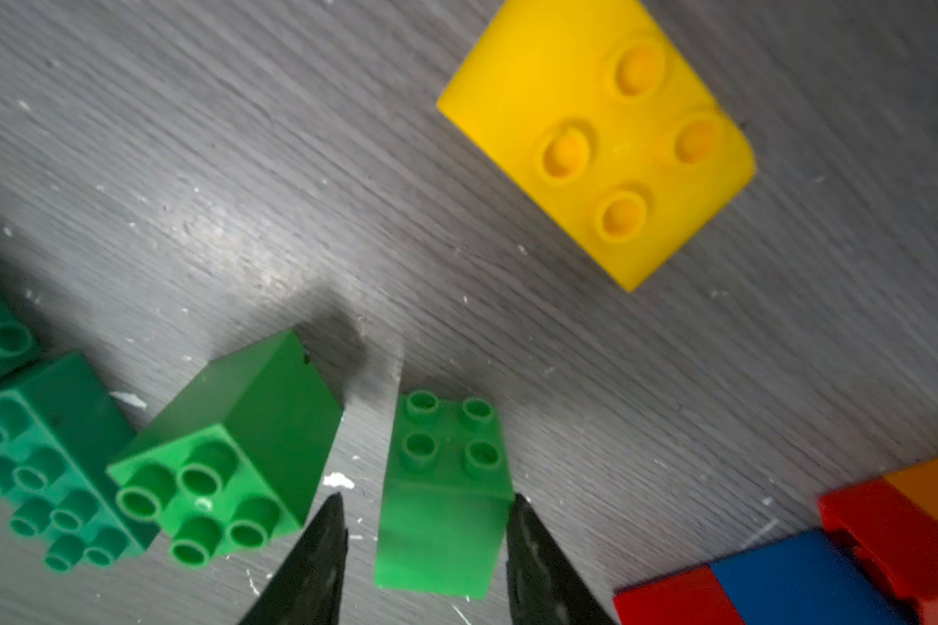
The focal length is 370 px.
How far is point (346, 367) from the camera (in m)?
0.111
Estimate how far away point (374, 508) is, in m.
0.133
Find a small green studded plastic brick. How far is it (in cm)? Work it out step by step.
Pixel: (440, 499)
Edges: (384, 486), (513, 503)
Span in the image = √((513 - 384)² + (503 - 486)²) = 130 px
Real span ≈ 3.1 cm
Distance from the camera = focal length × real span / span in the image = 370 × 3.1 / 130 = 8.8 cm
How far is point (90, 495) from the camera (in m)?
0.110
